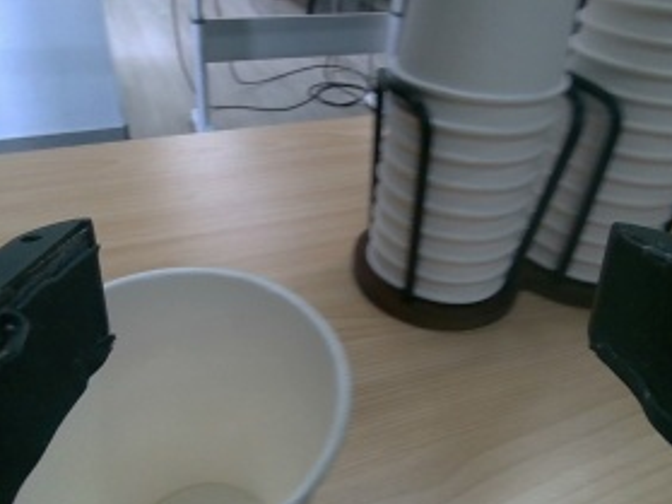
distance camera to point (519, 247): 30.2 cm.
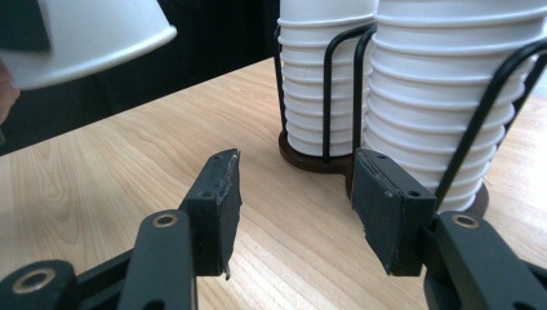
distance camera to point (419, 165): 17.9 cm.
